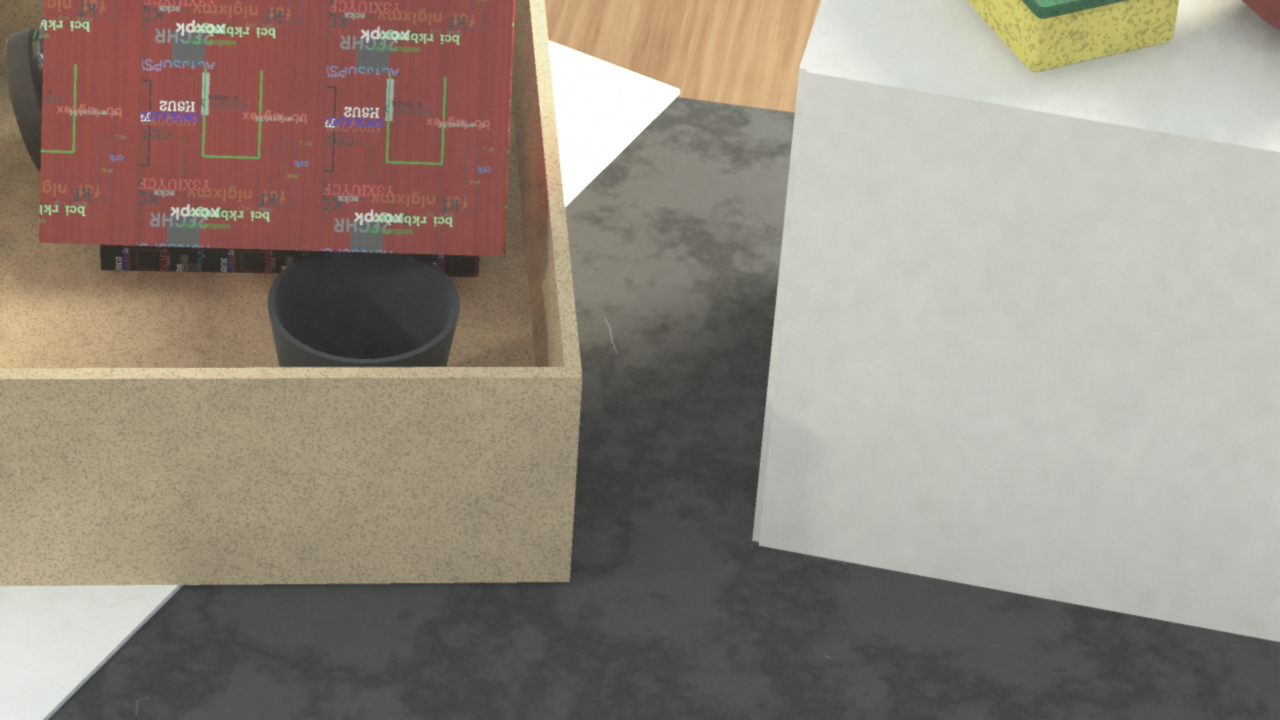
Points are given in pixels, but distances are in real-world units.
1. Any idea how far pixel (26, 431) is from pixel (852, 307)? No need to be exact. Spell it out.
Thirty-six centimetres.
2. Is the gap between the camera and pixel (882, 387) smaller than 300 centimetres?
Yes.
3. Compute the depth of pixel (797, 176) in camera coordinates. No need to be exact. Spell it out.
One hundred seventy-five centimetres.
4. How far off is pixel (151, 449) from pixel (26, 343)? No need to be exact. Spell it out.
Twenty centimetres.
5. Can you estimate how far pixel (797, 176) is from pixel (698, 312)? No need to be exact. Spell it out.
Twenty-seven centimetres.
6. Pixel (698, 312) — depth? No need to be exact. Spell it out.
Two hundred two centimetres.
